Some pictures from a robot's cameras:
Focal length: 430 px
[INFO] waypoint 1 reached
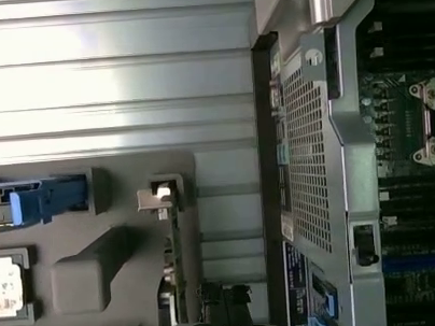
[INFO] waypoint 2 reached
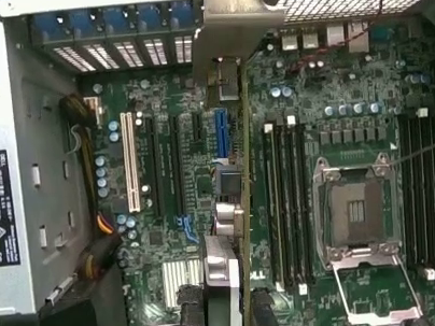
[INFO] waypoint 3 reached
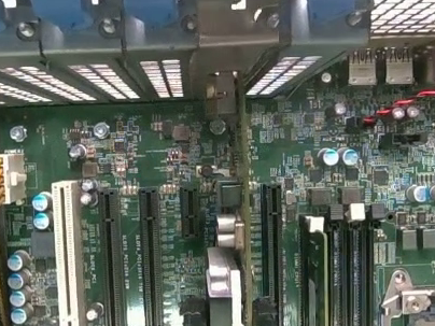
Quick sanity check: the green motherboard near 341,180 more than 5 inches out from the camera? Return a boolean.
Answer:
True
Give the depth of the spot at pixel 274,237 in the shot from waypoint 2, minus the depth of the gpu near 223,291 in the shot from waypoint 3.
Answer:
9.7 inches.
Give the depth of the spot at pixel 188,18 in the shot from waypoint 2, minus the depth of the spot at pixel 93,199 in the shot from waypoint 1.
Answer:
-2.2 inches.
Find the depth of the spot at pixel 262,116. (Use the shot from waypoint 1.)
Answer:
About 13.9 inches.
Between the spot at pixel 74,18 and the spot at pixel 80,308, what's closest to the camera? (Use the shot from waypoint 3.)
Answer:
The spot at pixel 74,18.
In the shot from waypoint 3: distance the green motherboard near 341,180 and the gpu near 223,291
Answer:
About 4.3 inches.
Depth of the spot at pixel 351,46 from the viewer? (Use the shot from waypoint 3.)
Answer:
About 4.5 inches.
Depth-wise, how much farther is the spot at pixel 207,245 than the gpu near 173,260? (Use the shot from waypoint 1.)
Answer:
About 3.4 inches.
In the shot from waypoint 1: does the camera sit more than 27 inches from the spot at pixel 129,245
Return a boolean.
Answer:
False
